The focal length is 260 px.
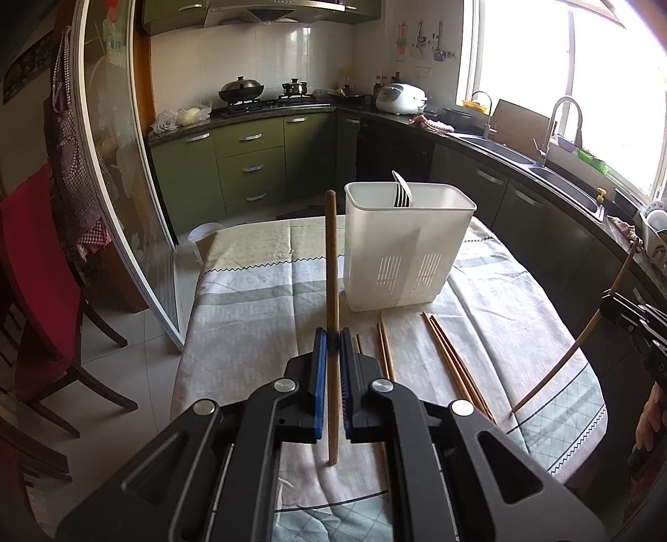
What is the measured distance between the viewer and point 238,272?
389 millimetres

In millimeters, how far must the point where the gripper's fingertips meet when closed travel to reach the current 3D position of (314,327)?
192

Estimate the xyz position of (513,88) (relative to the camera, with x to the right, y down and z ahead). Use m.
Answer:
(1.091, -1.108, 0.931)

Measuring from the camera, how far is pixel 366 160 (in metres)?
1.477

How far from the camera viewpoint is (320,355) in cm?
9.7

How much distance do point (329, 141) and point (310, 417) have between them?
1.878 m

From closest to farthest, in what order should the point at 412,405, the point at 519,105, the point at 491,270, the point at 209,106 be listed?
1. the point at 412,405
2. the point at 491,270
3. the point at 519,105
4. the point at 209,106

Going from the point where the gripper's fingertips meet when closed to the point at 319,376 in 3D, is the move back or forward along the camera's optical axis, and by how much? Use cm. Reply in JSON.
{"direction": "back", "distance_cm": 4.5}

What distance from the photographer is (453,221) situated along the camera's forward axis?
0.812 feet

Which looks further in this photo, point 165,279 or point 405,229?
point 165,279

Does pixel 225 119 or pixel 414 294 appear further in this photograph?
pixel 225 119

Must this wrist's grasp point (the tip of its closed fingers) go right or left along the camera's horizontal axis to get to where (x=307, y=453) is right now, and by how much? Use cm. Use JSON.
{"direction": "left", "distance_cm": 2.3}

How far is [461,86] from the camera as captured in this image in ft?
3.833

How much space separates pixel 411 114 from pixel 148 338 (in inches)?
78.10

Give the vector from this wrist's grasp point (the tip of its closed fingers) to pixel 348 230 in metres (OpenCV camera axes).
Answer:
(0.019, -0.081, 0.145)

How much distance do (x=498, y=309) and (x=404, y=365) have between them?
19.2cm

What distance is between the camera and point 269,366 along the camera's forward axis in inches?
10.85

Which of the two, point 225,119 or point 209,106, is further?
point 209,106

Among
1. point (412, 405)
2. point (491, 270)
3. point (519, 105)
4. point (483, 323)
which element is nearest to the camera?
point (412, 405)

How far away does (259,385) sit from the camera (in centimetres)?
25.7

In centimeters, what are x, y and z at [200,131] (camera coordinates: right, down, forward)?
(-77.5, -83.6, 120.7)

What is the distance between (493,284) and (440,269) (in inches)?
6.49

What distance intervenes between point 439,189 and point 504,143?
127.0 centimetres

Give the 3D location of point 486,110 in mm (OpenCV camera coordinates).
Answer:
(928, -974, 1097)

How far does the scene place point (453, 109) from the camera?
129.0 centimetres

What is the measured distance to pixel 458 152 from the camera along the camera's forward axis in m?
0.901

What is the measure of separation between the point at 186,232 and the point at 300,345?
5.436 feet
